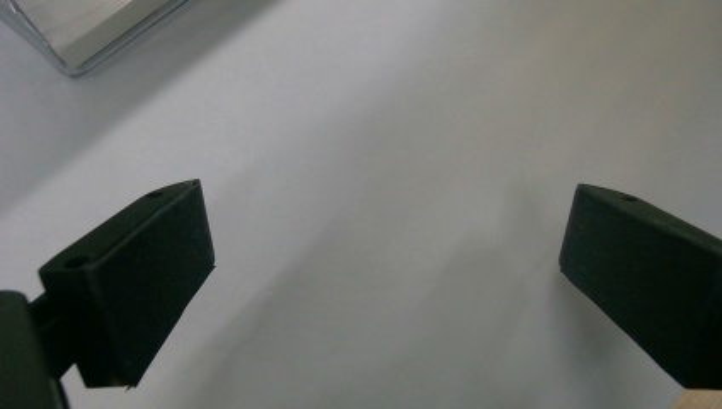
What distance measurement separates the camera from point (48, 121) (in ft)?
0.554

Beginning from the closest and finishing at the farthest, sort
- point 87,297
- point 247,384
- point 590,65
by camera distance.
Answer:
point 87,297, point 247,384, point 590,65

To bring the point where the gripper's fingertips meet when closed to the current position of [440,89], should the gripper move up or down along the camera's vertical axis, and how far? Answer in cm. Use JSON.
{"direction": "up", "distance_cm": 4.8}

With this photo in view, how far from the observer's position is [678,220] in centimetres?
6.8

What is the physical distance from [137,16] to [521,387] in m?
0.220

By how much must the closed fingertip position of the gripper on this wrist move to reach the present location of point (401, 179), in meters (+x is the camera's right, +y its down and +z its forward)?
(0.004, -0.011, 0.021)

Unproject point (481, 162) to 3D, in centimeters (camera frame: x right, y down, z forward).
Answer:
(4.2, -1.5, 13.1)

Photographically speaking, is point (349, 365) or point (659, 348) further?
point (349, 365)

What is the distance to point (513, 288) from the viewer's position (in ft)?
0.368

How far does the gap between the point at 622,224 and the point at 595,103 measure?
0.266 feet

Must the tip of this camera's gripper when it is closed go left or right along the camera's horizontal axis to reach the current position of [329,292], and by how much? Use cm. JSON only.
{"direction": "left", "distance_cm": 2.0}

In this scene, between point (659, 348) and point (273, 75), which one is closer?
point (659, 348)

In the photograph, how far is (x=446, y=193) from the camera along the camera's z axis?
0.128 meters

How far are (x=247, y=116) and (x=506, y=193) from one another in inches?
4.17

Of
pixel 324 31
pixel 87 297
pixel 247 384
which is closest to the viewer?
pixel 87 297

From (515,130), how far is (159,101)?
0.151 m

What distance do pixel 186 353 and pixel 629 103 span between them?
0.575 ft

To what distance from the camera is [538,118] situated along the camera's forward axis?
0.135 meters

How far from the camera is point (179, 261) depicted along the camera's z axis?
80 mm

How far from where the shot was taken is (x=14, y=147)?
0.543ft

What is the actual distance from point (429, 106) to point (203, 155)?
0.092m

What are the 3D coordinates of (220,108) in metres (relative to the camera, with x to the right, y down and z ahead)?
(-0.060, -0.041, 0.158)

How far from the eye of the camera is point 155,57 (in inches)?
6.92

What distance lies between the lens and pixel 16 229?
14.8cm

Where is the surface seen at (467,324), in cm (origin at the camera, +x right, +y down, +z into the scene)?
(3.2, 3.6, 11.0)

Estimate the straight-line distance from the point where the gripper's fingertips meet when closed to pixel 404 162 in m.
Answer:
0.030

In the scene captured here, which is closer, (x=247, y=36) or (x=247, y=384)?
(x=247, y=384)
